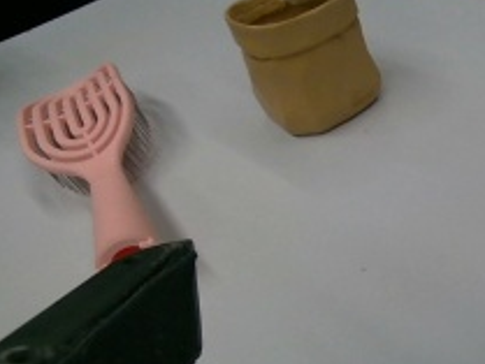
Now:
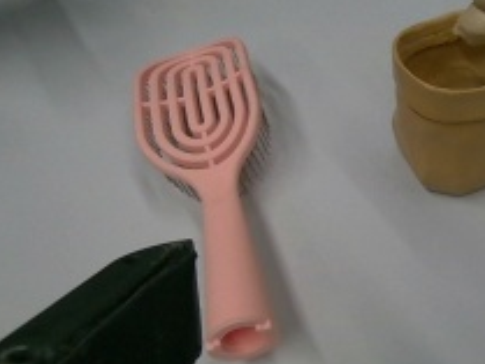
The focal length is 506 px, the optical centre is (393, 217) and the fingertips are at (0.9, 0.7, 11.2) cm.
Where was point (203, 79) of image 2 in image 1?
[80, 98]
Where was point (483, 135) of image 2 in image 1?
[318, 64]
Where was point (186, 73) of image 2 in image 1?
[66, 98]
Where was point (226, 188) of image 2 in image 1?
[109, 167]
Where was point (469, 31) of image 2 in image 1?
out of view
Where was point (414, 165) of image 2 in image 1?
[276, 118]
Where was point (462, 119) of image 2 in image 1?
[293, 50]
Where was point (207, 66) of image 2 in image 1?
[84, 89]
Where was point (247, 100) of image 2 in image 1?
[119, 99]
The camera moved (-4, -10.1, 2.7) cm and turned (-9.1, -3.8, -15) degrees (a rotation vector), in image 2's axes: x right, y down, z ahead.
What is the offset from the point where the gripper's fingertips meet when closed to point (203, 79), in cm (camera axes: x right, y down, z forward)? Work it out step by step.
Match in image 1: (80, 98)
Lens distortion: small
Corrected for the turn = (80, 98) rotated by (9.1, 3.8, 15) degrees = (159, -61)
Parallax in y = -61 - 79 = -140 px
Pixels from centre = -61 - 217 = -278 px
Depth = (focal length * move down - pixels from centre * move ahead) / parallax = (506 * (-10.1) - (-278) * 2.7) / (-140) = (-5110.6 - (-750.6)) / (-140) = -4360 / (-140) = 31.1 cm
Right of the camera = (x - centre x) * depth / focal length = (203 - 393) * 31.1 / 506 = -11.7 cm
Down from the camera = (y - centre y) * depth / focal length = (79 - 217) * 31.1 / 506 = -8.5 cm
Offset = (right, down, depth) - fingertips = (-11.7, -8.5, 31.1) - (0.9, 0.7, 11.2) = (-12.6, -9.2, 19.9) cm
Between the fingers? no
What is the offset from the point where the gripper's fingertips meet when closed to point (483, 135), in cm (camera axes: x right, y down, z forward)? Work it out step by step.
Match in image 1: (318, 64)
Lens distortion: small
Corrected for the turn = (318, 64) rotated by (9.1, 3.8, 15) degrees = (403, -38)
Parallax in y = -38 - 135 = -173 px
Pixels from centre = -38 - 217 = -255 px
Depth = (focal length * move down - pixels from centre * move ahead) / parallax = (506 * (-10.1) - (-255) * 2.7) / (-173) = (-5110.6 - (-688.5)) / (-173) = -4422.1 / (-173) = 25.6 cm
Right of the camera = (x - centre x) * depth / focal length = (483 - 393) * 25.6 / 506 = 4.6 cm
Down from the camera = (y - centre y) * depth / focal length = (135 - 217) * 25.6 / 506 = -4.1 cm
Offset = (right, down, depth) - fingertips = (4.6, -4.1, 25.6) - (0.9, 0.7, 11.2) = (3.7, -4.8, 14.4) cm
Between the fingers? no
